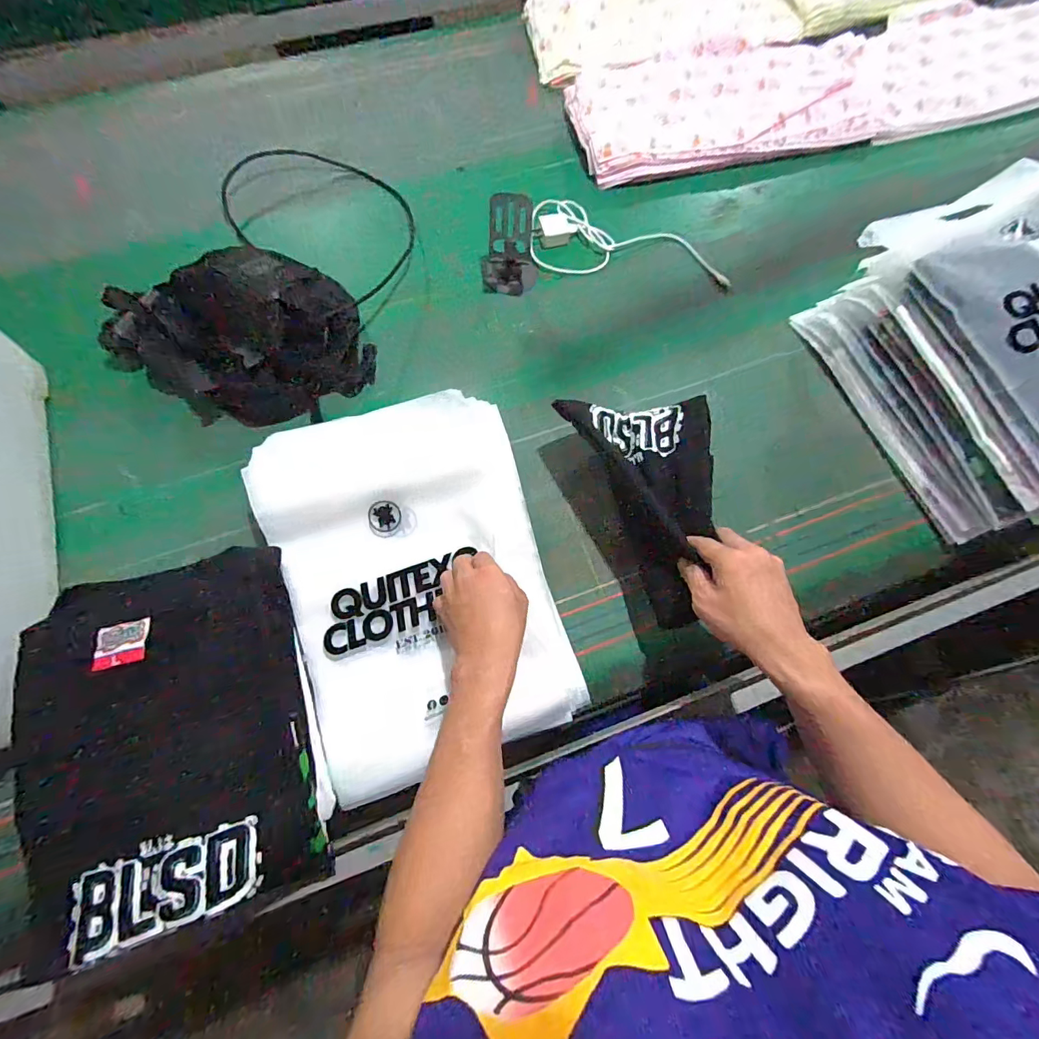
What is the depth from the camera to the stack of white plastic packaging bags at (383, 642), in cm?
51.7
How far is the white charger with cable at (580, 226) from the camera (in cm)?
71.6
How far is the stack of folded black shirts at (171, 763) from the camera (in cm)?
44.4
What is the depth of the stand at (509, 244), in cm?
67.5
